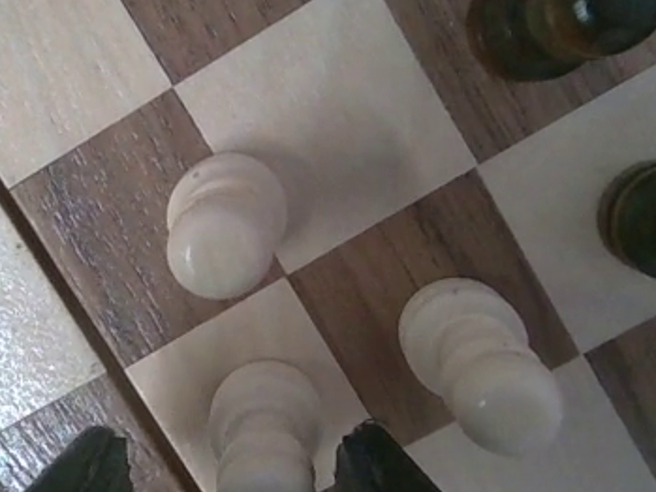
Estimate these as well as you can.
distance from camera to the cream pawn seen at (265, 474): 0.084 m
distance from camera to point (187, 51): 0.097 m
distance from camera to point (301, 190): 0.102 m
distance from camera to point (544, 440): 0.082 m
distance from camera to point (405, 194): 0.103 m
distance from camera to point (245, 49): 0.097 m
